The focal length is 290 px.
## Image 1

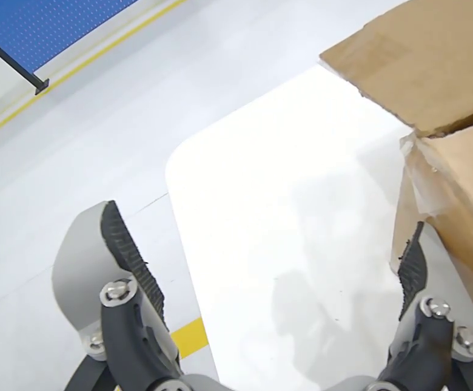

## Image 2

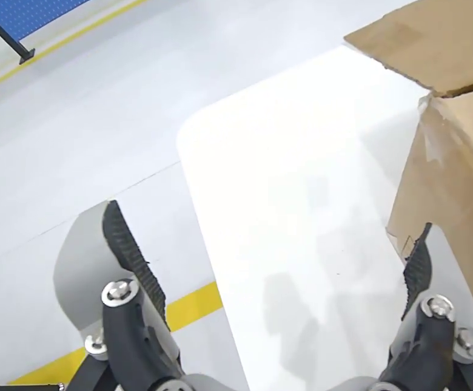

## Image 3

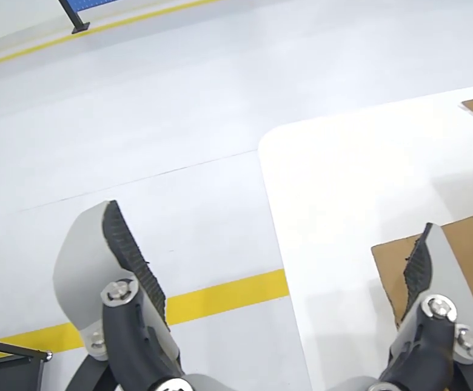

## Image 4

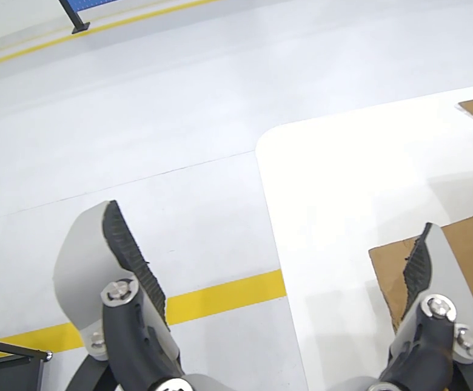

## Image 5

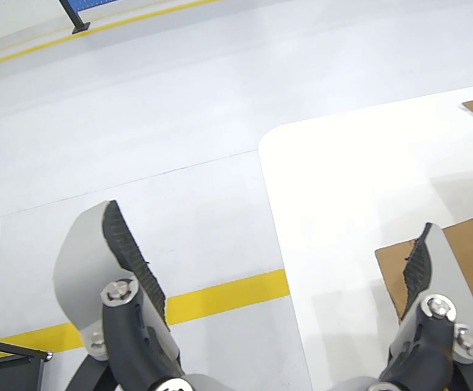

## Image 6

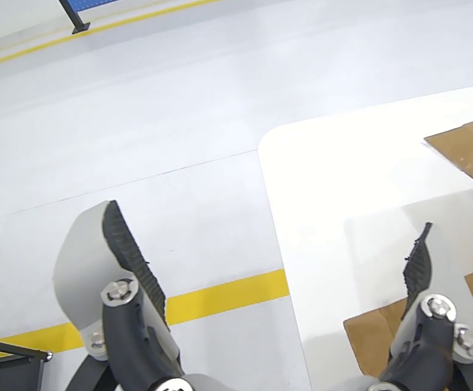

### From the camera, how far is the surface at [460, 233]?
0.29m

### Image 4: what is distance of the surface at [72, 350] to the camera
0.99m

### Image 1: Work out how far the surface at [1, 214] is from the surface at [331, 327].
2.18m

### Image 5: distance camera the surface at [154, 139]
1.51m

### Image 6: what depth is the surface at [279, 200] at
0.36m

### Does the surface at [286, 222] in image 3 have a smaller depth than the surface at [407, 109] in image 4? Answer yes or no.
yes

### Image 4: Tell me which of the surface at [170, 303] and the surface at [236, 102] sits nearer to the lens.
the surface at [170, 303]

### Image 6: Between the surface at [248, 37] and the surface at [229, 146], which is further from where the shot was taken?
the surface at [248, 37]

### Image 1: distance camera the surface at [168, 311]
1.05m

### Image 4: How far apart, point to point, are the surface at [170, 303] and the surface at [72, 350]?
0.35m

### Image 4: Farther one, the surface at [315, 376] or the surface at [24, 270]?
the surface at [24, 270]

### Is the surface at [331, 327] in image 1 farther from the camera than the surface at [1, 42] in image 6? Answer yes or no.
no

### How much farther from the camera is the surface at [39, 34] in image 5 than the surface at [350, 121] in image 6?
2.12m

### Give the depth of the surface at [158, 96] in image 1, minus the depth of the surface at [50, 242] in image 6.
0.47m

